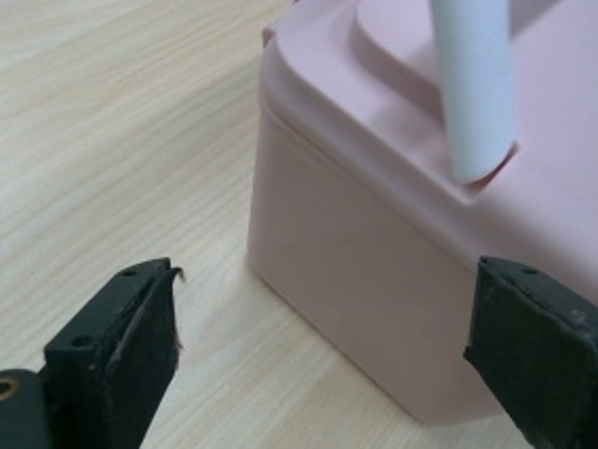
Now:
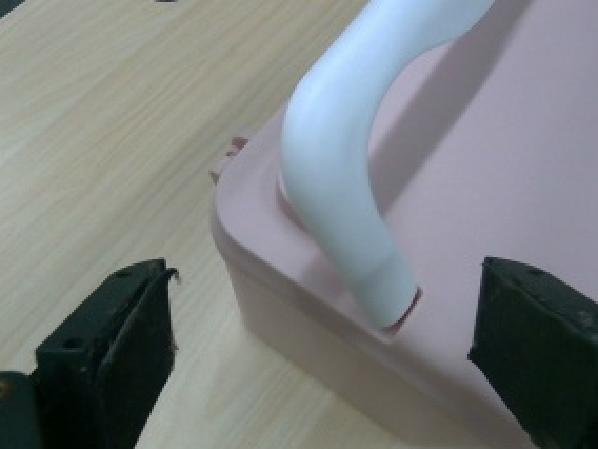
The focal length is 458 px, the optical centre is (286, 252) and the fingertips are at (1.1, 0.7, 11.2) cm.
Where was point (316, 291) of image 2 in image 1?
[389, 140]
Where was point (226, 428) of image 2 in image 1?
[211, 376]
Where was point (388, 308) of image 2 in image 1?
[481, 158]
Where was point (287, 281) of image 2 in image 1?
[354, 125]
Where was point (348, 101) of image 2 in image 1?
out of view
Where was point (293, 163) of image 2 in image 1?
out of view
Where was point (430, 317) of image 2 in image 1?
[529, 170]
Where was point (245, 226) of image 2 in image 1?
[312, 63]
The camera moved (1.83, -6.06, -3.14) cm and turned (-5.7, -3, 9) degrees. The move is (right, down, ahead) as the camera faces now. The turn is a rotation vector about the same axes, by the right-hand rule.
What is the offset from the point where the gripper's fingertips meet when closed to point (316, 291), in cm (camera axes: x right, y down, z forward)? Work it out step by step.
Match in image 1: (389, 140)
Lens distortion: small
Corrected for the turn = (389, 140) rotated by (5.7, 3, -9) degrees = (395, 71)
Shift in y = 71 − 291 = -220 px
Pixels from centre = 71 − 252 = -181 px
Depth = (focal length × move down − pixels from centre × move ahead) / shift = (458 × (-6.06) − (-181) × (-3.14)) / (-220) = (-2775.48 − 568.34) / (-220) = -3343.82 / (-220) = 15.2 cm
Right of the camera = (x − centre x) × depth / focal length = (316 − 286) × 15.2 / 458 = 1.0 cm
Down from the camera = (y − centre y) × depth / focal length = (291 − 252) × 15.2 / 458 = 1.3 cm
Offset = (right, down, depth) − fingertips = (1.0, 1.3, 15.2) − (1.1, 0.7, 11.2) = (-0.1, 0.6, 4.0) cm
Between the fingers? no
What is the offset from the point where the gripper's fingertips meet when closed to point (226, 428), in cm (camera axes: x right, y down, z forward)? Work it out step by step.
Match in image 1: (211, 376)
Lens distortion: small
Corrected for the turn = (211, 376) rotated by (5.7, 3, -9) degrees = (253, 336)
Shift in y = 336 − 428 = -92 px
Pixels from centre = 336 − 252 = 84 px
Depth = (focal length × move down − pixels from centre × move ahead) / shift = (458 × (-6.06) − 84 × (-3.14)) / (-92) = (-2775.48 − (-263.76)) / (-92) = -2511.72 / (-92) = 27.3 cm
Right of the camera = (x − centre x) × depth / focal length = (226 − 286) × 27.3 / 458 = -3.6 cm
Down from the camera = (y − centre y) × depth / focal length = (428 − 252) × 27.3 / 458 = 10.5 cm
Offset = (right, down, depth) − fingertips = (-3.6, 10.5, 27.3) − (1.1, 0.7, 11.2) = (-4.7, 9.8, 16.1) cm
Between the fingers? no
